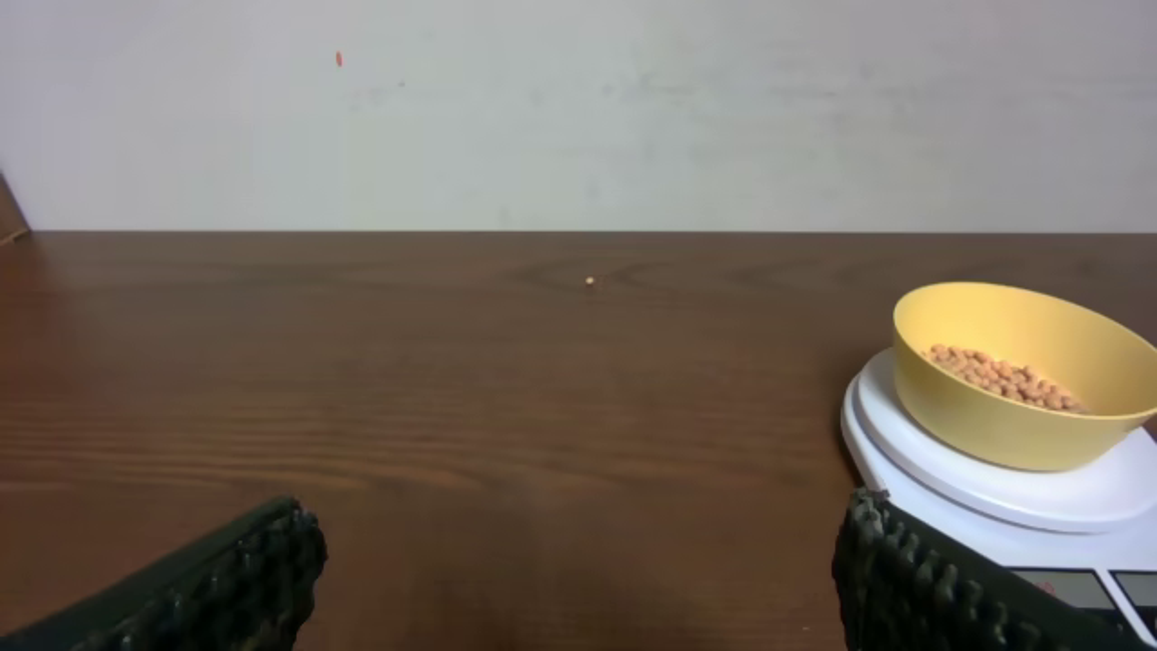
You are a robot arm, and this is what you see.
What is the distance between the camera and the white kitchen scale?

259 millimetres, roughly.

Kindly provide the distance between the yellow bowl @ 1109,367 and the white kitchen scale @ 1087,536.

I'd say 93 millimetres.

